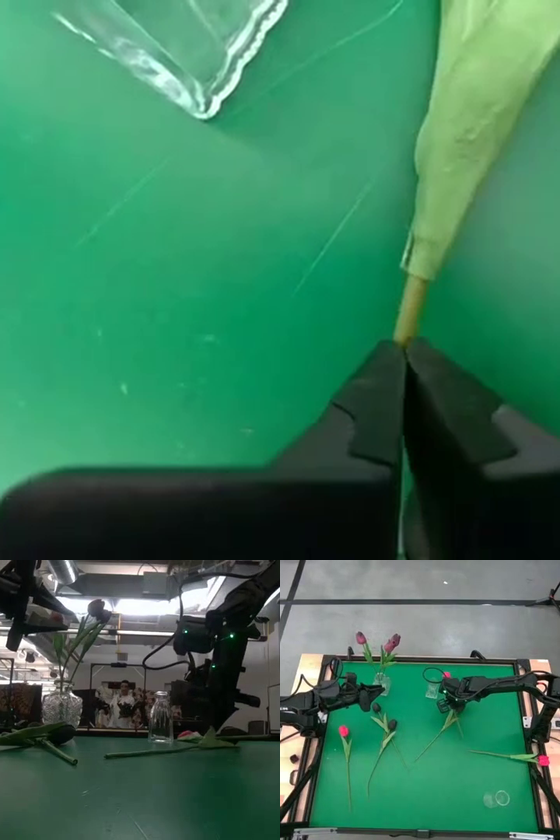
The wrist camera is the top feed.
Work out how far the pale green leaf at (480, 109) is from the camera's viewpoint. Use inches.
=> 4.0 in
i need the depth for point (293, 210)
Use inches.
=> 4.8 in
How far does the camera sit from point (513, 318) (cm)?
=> 11.2 cm
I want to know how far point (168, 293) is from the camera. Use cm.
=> 13.0 cm
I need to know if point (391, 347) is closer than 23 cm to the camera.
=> yes
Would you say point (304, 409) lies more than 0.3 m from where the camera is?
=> no
